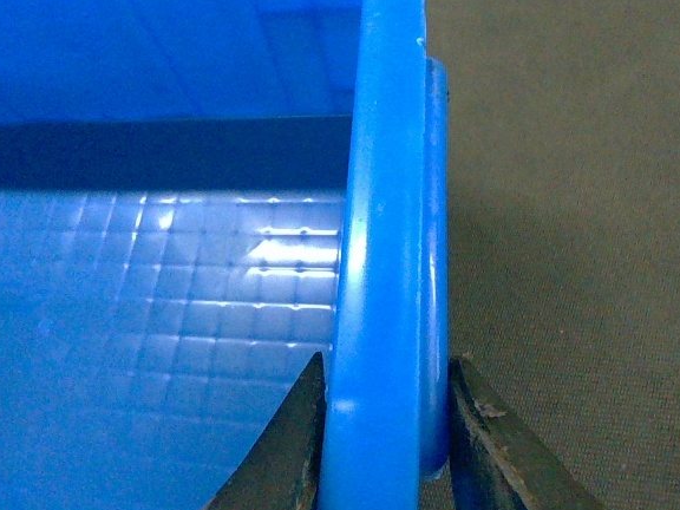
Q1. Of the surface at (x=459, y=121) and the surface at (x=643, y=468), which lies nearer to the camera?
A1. The surface at (x=643, y=468).

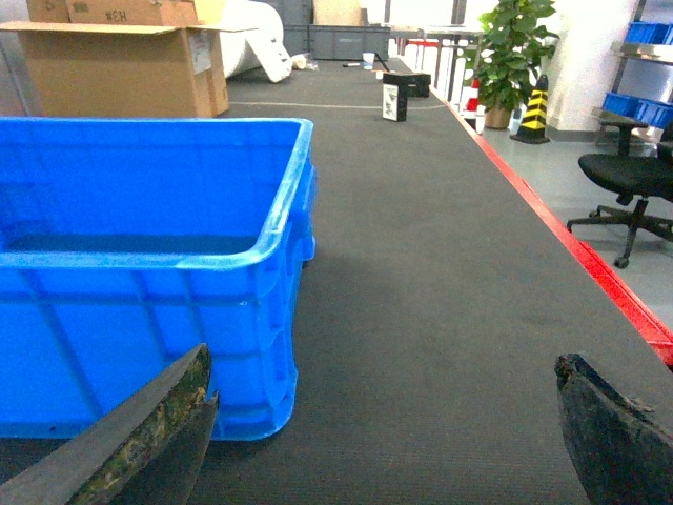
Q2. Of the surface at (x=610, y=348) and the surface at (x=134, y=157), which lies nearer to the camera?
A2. The surface at (x=610, y=348).

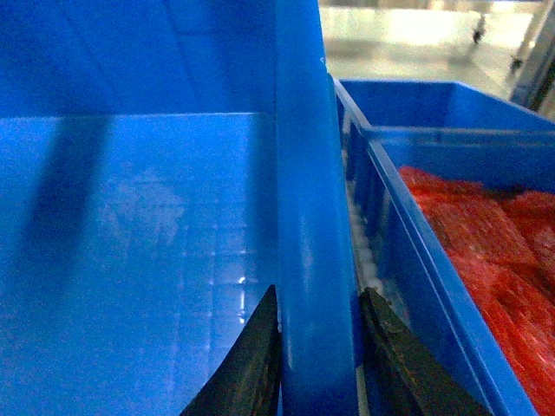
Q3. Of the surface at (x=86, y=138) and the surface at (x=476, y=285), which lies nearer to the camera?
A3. The surface at (x=86, y=138).

